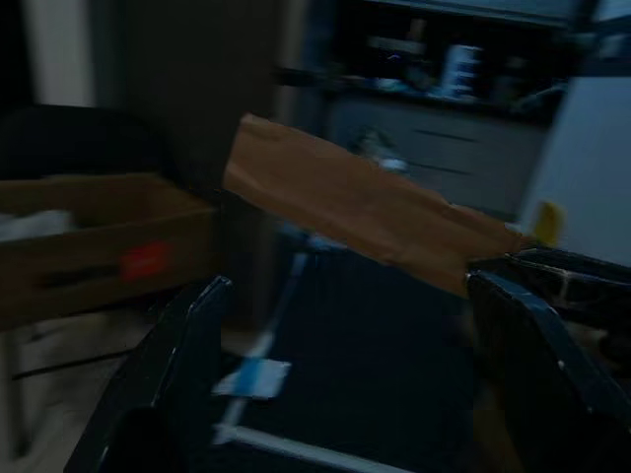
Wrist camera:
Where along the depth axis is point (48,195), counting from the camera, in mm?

960

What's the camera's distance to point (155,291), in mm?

943

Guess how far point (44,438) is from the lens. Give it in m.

0.974

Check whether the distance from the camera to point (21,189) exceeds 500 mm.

yes

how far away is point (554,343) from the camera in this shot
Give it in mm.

75

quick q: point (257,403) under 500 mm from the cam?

no

